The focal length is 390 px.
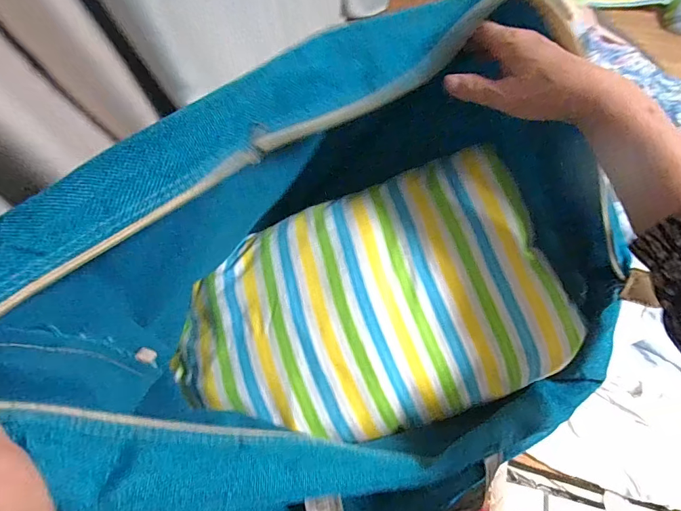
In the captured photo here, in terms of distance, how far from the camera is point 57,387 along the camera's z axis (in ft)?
0.901

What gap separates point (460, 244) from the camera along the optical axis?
1.326 ft

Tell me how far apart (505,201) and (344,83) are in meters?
0.209

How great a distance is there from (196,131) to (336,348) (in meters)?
0.240

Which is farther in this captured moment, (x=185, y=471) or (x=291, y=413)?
(x=291, y=413)

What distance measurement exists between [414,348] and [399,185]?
0.601 ft

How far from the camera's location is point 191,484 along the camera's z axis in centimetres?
29.0

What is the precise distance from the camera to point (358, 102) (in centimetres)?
32.7

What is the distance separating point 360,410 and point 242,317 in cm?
16.0

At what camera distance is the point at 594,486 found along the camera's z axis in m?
0.733

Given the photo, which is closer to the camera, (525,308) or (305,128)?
(305,128)

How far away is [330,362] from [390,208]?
0.588ft

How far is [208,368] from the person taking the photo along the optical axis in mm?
435

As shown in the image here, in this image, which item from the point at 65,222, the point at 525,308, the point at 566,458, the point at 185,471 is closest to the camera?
the point at 65,222

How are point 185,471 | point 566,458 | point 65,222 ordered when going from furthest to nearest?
point 566,458, point 185,471, point 65,222

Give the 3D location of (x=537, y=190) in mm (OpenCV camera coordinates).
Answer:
(212, -69, 401)

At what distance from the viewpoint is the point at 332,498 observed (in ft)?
1.060

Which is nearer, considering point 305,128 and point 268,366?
point 305,128

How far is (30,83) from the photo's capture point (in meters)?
0.394

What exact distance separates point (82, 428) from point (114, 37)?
0.365m

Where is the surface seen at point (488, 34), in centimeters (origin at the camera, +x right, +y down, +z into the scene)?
(12.2, -18.1, 30.9)

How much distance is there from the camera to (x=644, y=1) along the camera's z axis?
1.309 m

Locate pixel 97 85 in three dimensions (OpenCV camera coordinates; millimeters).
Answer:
(-263, -185, 446)
